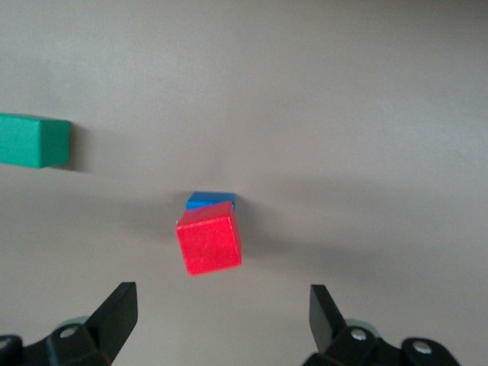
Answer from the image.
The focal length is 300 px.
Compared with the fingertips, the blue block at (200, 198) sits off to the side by 3.6 centimeters left.
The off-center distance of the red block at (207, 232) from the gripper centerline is 2.2 centimeters left.
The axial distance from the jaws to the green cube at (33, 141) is 13.8 centimeters.
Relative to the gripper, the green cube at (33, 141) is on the left.
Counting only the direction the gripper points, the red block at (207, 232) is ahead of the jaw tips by 9.9 centimeters.
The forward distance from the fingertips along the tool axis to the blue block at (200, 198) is 15.6 centimeters.
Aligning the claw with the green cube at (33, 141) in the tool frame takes 19.8 centimeters left and 8.7 centimeters up.
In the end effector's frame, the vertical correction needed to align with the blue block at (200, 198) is 2.7 centimeters up.
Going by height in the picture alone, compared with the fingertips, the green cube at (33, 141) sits higher.
